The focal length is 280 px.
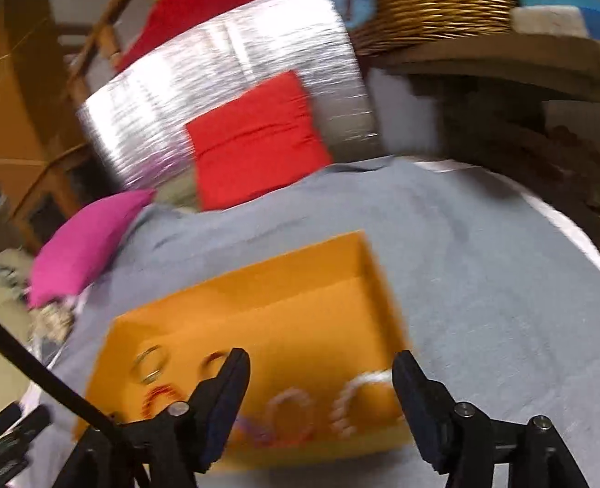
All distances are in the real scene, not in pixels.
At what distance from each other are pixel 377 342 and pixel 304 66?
0.871 meters

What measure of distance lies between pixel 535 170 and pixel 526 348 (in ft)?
2.035

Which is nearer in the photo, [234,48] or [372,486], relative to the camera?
[372,486]

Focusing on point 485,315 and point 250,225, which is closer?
point 485,315

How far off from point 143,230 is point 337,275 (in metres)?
0.562

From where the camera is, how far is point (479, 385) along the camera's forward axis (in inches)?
6.79

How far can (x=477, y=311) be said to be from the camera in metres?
0.227

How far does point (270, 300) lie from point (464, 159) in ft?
2.950

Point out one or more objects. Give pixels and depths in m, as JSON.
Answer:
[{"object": "box", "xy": [286, 277], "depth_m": 0.317}]

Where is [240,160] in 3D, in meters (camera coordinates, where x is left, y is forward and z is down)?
(0.175, 0.794, -0.245)

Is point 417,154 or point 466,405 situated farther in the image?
point 417,154

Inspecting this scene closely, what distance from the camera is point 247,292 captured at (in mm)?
326

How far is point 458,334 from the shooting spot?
0.218 metres

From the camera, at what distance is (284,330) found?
295 millimetres

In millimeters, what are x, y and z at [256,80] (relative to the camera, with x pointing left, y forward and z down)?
(148, 822, -547)

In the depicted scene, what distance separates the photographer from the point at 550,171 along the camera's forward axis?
1.558 feet

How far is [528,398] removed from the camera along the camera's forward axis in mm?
142

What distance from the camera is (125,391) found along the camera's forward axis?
296 mm
